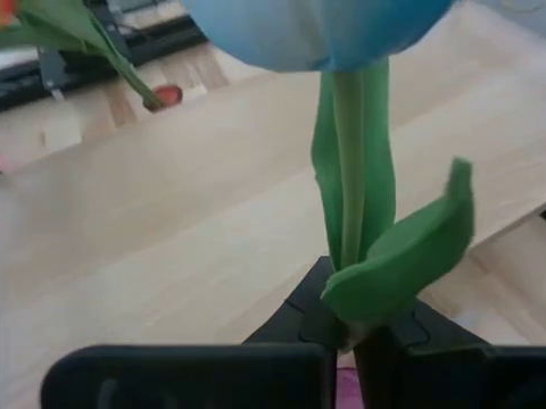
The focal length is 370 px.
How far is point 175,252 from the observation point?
0.20 m

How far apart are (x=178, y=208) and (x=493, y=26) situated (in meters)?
0.28

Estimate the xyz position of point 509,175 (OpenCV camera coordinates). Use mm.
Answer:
(133, -16, 196)

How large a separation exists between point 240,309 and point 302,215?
0.195 ft

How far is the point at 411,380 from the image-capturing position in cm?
5.4

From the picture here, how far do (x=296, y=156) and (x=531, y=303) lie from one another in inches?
9.49

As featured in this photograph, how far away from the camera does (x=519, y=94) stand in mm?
233

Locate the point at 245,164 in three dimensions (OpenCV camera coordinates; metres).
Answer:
(-0.016, -0.025, 0.229)

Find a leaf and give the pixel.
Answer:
(408, 256)

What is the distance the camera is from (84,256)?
0.670 feet

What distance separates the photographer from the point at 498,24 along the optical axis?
0.933ft

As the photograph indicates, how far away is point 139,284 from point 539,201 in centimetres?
21.3

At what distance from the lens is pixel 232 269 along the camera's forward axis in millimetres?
187

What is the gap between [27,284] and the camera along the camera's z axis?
0.20m

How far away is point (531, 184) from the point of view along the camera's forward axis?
7.50 inches

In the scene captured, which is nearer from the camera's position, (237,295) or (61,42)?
(237,295)

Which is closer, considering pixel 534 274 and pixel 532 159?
pixel 532 159

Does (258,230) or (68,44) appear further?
(68,44)
